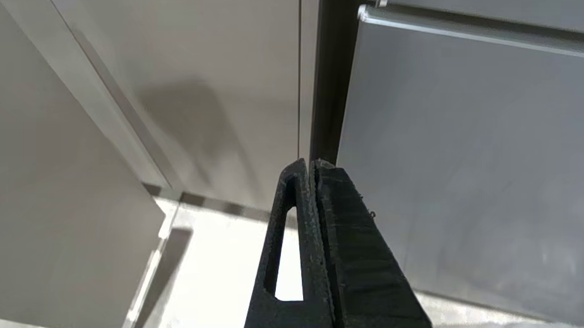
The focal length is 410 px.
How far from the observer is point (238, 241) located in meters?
1.012

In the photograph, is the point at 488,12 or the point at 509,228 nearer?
the point at 488,12

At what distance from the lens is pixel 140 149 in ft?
2.668

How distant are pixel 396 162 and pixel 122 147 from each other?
0.586 metres

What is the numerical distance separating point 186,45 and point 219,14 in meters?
0.077

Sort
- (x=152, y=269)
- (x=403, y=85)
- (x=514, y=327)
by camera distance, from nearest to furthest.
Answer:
(x=403, y=85)
(x=514, y=327)
(x=152, y=269)

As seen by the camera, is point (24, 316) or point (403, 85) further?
point (24, 316)

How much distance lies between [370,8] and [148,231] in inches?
28.54

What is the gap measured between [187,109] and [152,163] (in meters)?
0.272

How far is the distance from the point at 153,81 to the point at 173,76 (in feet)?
0.138

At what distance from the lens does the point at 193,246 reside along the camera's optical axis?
100.3cm

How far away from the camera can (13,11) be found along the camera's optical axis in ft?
1.707

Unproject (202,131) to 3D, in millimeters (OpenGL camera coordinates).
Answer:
(-153, 55, -685)

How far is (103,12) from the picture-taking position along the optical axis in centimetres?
48.6

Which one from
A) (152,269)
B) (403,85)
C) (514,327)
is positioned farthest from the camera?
(152,269)

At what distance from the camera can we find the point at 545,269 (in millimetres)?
647

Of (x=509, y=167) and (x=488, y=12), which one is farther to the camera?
(x=509, y=167)

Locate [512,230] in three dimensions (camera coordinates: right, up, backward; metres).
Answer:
(0.303, -0.092, -0.558)

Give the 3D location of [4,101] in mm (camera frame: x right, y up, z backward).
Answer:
(-321, 70, -440)

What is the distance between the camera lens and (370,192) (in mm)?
562

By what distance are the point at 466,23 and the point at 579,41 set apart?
81 mm

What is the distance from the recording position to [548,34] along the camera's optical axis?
30.7 centimetres

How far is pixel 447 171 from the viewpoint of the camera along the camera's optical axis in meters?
0.473
